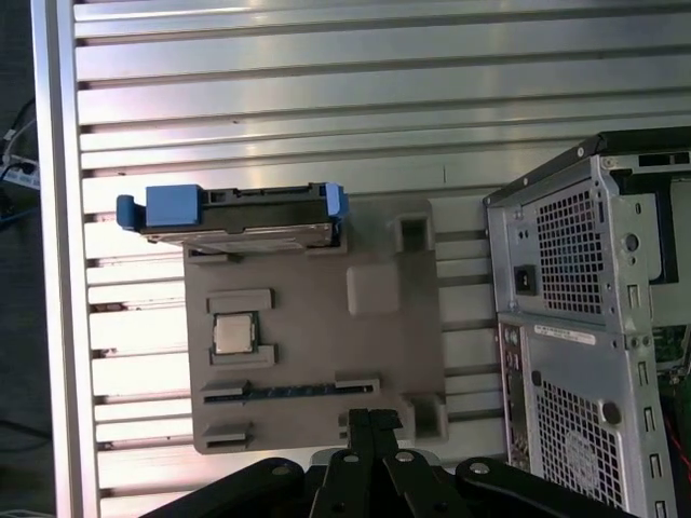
Between the processor chip at (233,332) and the disk at (233,215), which is at greater depth?
The processor chip.
Check whether the distance from the camera to the spot at pixel (214,500) is below 20cm. Answer yes or no.
Yes.
So how far away from us is the holder plate at (314,368) in this picture? Use centimetres.
36.6cm.
Estimate the camera's range to the spot at pixel (243,57). Use centimetres.
38.3cm.
